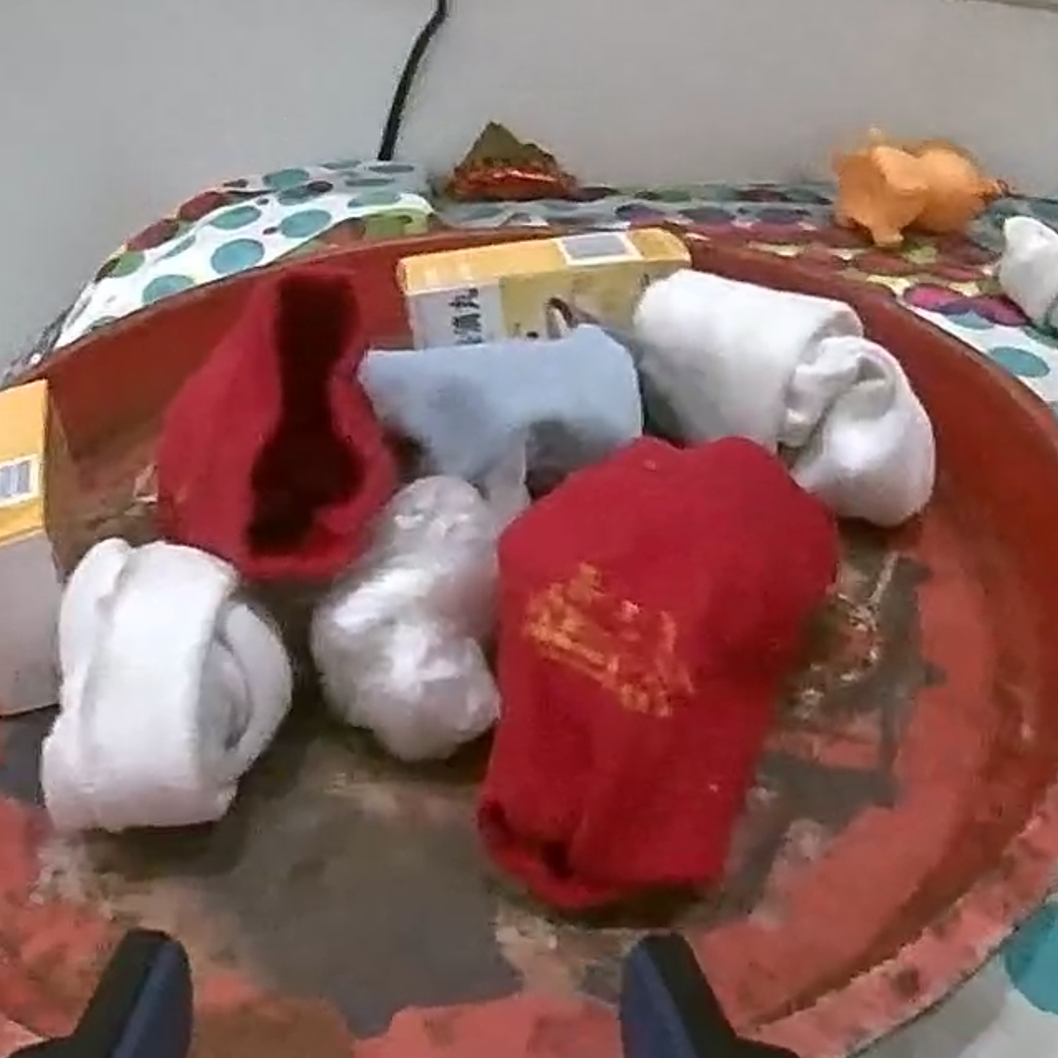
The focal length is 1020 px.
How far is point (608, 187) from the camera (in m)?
0.45
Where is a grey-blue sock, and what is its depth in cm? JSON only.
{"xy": [562, 399], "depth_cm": 22.8}
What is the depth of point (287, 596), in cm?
19.3
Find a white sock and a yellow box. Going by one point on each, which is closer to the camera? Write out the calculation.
White sock: at (174, 676), depth ≈ 17.5 cm
Yellow box: at (469, 295), depth ≈ 26.4 cm
Compare the depths: 17.5 < 26.4
Answer: white sock
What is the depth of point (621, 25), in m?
0.40
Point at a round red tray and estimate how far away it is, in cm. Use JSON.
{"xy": [396, 1012], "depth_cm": 16.1}
